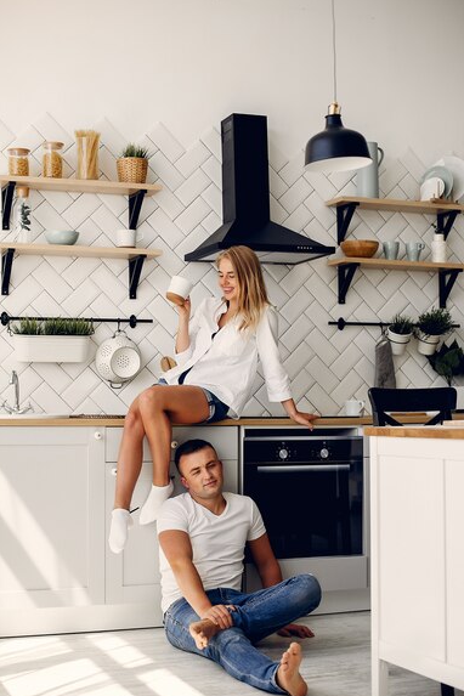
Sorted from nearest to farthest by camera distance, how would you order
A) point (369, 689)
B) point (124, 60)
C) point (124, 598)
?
point (369, 689) → point (124, 598) → point (124, 60)

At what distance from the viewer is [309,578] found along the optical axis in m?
3.37

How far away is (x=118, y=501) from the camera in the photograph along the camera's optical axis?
3737 mm

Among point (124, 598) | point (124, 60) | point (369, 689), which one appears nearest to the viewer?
point (369, 689)

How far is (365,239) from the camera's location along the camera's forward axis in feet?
16.0

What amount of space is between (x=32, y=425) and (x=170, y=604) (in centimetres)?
88

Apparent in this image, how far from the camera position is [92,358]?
4.45 metres

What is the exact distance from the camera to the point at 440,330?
195 inches

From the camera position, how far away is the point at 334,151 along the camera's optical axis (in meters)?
3.63

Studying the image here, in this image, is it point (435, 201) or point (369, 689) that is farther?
point (435, 201)

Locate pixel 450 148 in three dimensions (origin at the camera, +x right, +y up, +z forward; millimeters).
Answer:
(1172, 1071, 5197)

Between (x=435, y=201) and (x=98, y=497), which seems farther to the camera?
(x=435, y=201)

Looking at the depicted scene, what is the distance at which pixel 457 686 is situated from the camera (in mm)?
2425

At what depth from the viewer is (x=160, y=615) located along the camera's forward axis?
3.86 meters

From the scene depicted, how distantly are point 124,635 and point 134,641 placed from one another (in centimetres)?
12

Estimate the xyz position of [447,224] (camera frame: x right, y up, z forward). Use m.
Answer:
(1.12, 0.65, 5.04)

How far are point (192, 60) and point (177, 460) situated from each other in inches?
81.0

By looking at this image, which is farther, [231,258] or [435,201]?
[435,201]

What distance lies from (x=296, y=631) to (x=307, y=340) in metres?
1.63

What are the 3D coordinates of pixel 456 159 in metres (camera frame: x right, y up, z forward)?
(1.17, 0.99, 5.06)

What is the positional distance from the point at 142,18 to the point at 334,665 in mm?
3095

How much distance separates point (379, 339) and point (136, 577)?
1.86 metres

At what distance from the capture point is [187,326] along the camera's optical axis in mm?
4263
